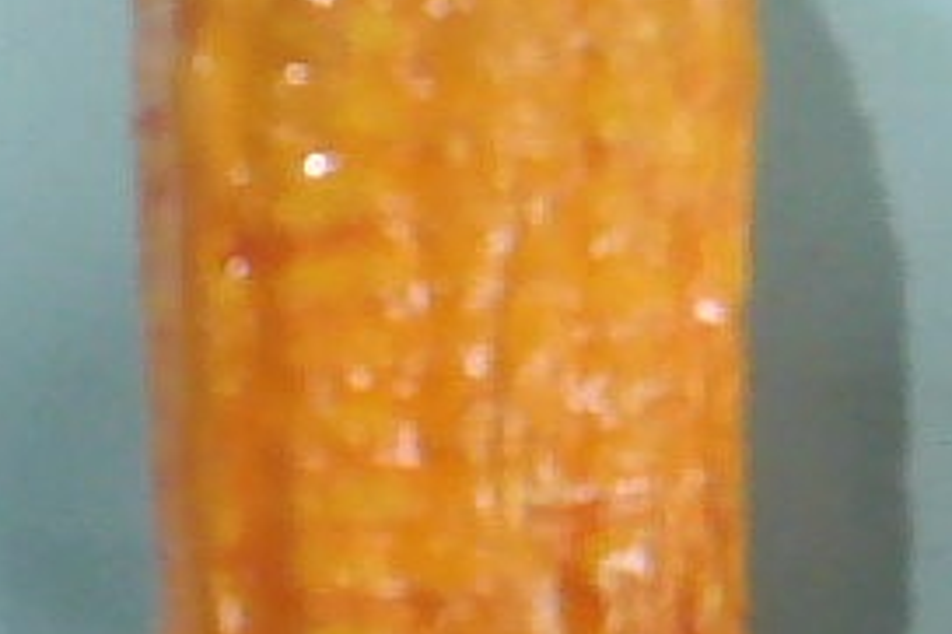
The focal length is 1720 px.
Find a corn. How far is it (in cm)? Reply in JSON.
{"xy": [446, 26], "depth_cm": 10.1}
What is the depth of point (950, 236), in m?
0.144
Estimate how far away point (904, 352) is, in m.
0.147
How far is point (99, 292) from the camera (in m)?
0.170
